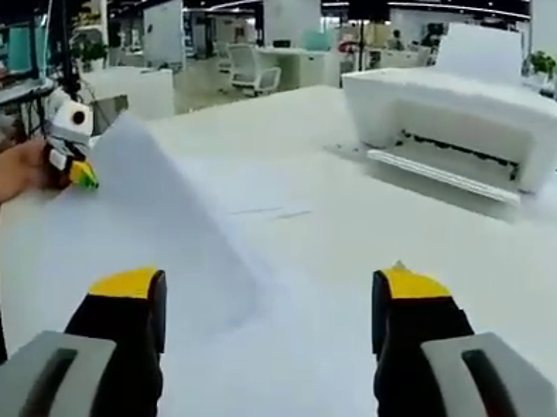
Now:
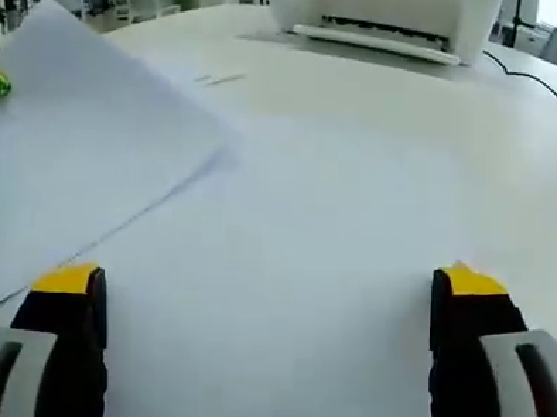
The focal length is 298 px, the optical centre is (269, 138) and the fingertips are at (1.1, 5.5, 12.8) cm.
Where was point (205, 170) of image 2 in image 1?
[249, 322]
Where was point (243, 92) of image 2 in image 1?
[303, 234]
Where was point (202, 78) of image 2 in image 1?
[269, 208]
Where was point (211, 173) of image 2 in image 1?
[249, 324]
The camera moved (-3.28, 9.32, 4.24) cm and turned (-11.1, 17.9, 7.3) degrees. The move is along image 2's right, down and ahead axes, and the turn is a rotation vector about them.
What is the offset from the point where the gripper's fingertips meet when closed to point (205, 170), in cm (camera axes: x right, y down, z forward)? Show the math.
Same point in image 1: (249, 322)
Lens distortion: too large to triangulate
Estimated depth ≈ 18.4 cm
Right of the camera = (x − centre x) × depth / focal length = (205 − 269) × 18.4 / 298 = -4.0 cm
Down from the camera = (y − centre y) × depth / focal length = (170 − 138) × 18.4 / 298 = 2.0 cm
Offset = (right, down, depth) − fingertips = (-4.0, 2.0, 18.4) − (1.1, 5.5, 12.8) = (-5.1, -3.5, 5.6) cm
Between the fingers? no
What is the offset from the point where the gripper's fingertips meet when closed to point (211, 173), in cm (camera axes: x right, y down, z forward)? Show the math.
Same point in image 1: (249, 324)
Lens distortion: too large to triangulate
Estimated depth ≈ 18.1 cm
Right of the camera = (x − centre x) × depth / focal length = (211 − 269) × 18.1 / 298 = -3.5 cm
Down from the camera = (y − centre y) × depth / focal length = (173 − 138) × 18.1 / 298 = 2.1 cm
Offset = (right, down, depth) − fingertips = (-3.5, 2.1, 18.1) − (1.1, 5.5, 12.8) = (-4.6, -3.4, 5.3) cm
Between the fingers? no
